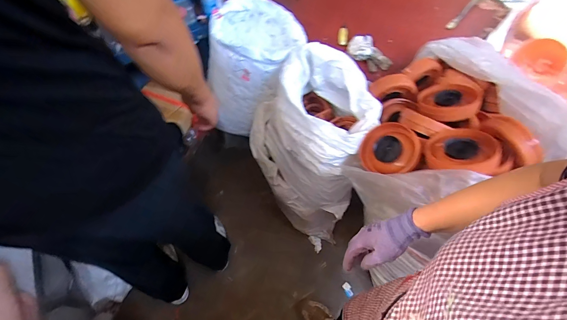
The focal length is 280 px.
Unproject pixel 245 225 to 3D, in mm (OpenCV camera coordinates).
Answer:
(-164, 284, 1246)

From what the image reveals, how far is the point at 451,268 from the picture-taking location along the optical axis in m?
0.27

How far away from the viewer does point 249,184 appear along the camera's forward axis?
1.36 metres

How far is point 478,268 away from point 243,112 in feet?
3.39

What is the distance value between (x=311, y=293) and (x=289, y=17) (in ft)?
3.44

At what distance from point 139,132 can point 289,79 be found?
600mm

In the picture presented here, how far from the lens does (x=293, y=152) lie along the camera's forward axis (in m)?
0.87

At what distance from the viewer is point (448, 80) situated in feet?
2.56

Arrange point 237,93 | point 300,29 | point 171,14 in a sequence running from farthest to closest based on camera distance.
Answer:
point 237,93 → point 300,29 → point 171,14

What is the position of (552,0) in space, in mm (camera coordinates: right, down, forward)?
(672, -397, 712)

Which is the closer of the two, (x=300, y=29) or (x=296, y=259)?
(x=300, y=29)

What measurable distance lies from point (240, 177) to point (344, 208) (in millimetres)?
520

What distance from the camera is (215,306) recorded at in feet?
3.51

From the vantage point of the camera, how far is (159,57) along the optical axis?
0.40 meters

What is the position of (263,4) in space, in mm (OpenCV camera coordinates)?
(-75, -578, 1064)

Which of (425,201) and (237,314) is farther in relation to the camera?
(237,314)

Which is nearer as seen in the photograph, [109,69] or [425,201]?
[109,69]

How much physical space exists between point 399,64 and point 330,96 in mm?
241

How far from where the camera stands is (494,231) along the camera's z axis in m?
0.26

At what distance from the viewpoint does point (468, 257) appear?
25.8 cm

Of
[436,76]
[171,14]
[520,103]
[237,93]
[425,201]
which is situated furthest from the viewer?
[237,93]

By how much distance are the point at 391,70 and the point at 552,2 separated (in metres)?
0.40

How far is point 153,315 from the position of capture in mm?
993
